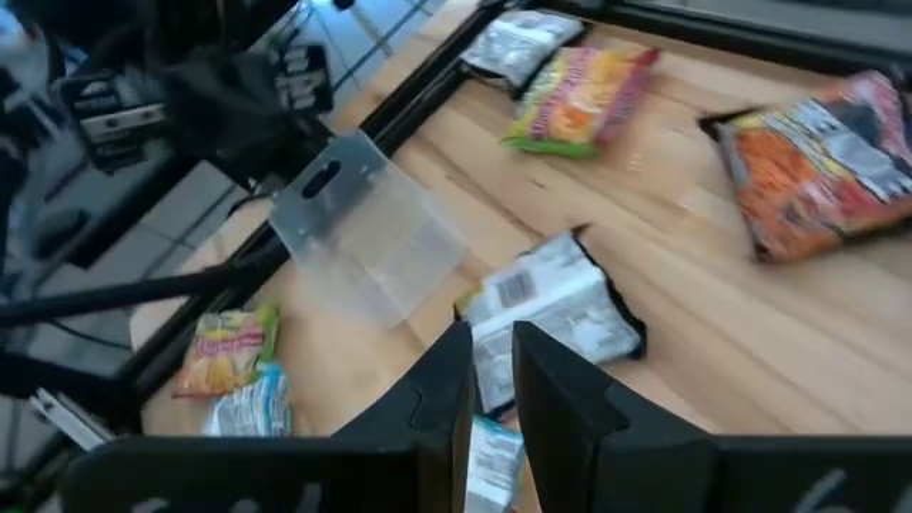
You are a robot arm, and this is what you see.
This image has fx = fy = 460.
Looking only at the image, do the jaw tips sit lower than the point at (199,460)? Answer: No.
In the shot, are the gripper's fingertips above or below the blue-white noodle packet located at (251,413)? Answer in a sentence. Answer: The gripper's fingertips appear above the blue-white noodle packet located at (251,413) in the shot.
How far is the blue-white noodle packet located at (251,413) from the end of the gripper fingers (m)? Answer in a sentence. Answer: The separation between the fingertips and the blue-white noodle packet located at (251,413) measures 0.383 m.
